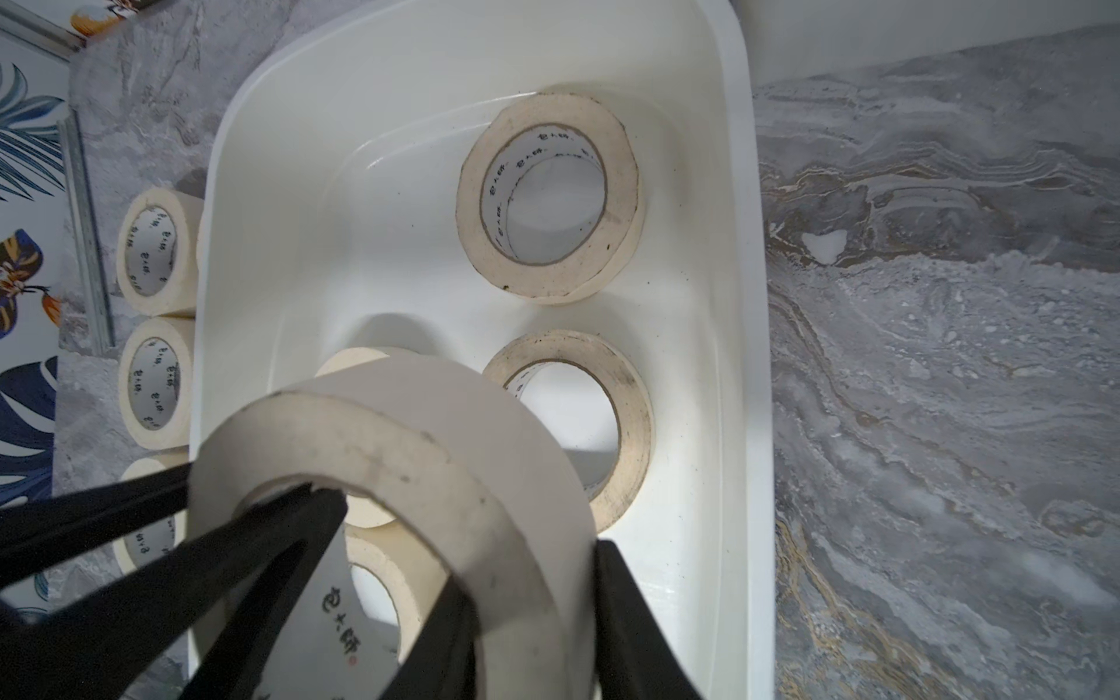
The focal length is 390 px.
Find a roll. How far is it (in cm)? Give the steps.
Location: (546, 127)
Opposite edges: (550, 93), (550, 304)
Span in the image = 304 - 93 = 211 px
True span ≈ 12.1 cm
Distance from the camera = focal length * true span / span in the image = 390 * 12.1 / 211 = 22.4 cm
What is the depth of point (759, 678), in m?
0.143
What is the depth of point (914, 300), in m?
0.205
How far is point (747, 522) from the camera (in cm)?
14.7
